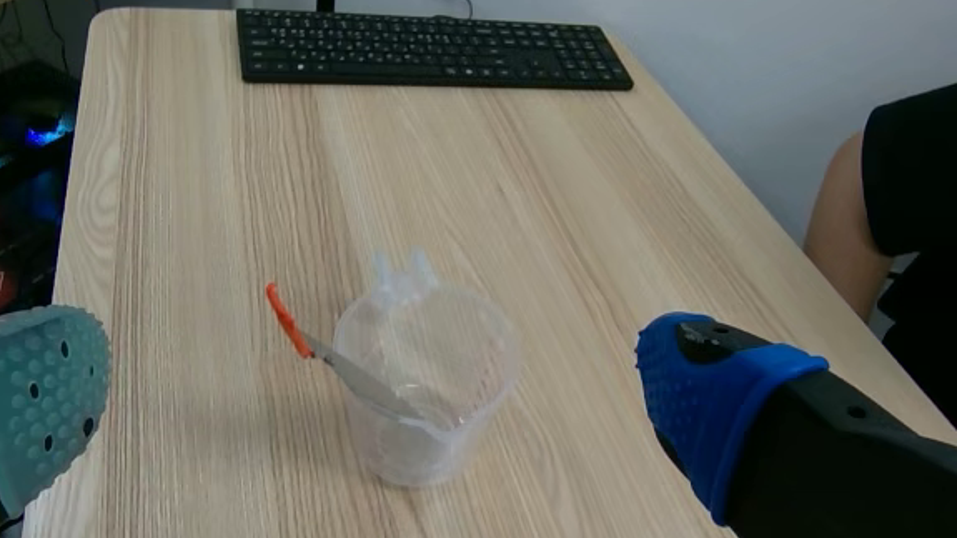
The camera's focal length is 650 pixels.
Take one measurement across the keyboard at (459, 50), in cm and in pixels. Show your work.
Actual size ≈ 40.5 cm
Opposite edges: (239, 46), (615, 53)
Apparent size = √((615 - 239)² + (53 - 46)²) = 376 px
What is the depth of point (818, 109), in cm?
72.9
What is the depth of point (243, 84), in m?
0.60
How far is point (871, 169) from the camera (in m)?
0.56
